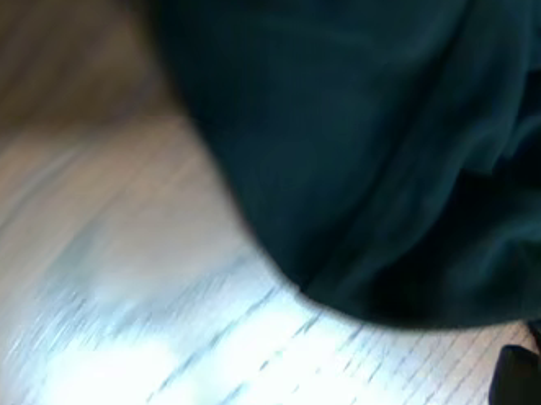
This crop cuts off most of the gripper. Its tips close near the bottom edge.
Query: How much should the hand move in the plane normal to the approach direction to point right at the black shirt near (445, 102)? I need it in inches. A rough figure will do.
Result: right 3 / up 1
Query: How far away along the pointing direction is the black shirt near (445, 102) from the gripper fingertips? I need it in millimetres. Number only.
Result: 97
